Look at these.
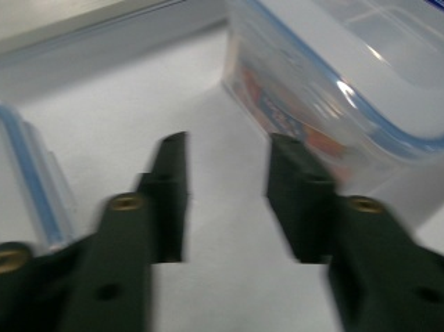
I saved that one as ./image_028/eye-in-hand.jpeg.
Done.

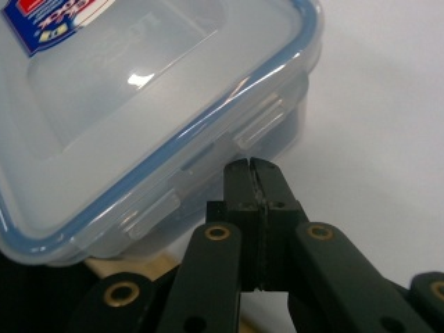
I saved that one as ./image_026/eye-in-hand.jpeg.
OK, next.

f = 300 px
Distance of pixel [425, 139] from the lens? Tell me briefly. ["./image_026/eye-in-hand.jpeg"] Somewhere near 15.3 cm.
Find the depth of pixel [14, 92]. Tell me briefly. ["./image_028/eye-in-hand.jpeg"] 17.5 cm.
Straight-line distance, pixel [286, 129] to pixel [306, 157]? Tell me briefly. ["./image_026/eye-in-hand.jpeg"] About 2.0 cm, straight-line.
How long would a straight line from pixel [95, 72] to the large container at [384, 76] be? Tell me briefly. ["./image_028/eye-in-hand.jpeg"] They're about 16.6 cm apart.
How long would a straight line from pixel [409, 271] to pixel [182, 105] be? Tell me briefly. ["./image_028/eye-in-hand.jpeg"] Just about 15.2 cm.
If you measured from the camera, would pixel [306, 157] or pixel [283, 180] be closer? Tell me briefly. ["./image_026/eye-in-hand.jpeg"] Pretty sure it's pixel [283, 180].
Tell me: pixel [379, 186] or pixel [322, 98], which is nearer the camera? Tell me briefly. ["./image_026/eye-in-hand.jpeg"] That's pixel [379, 186].
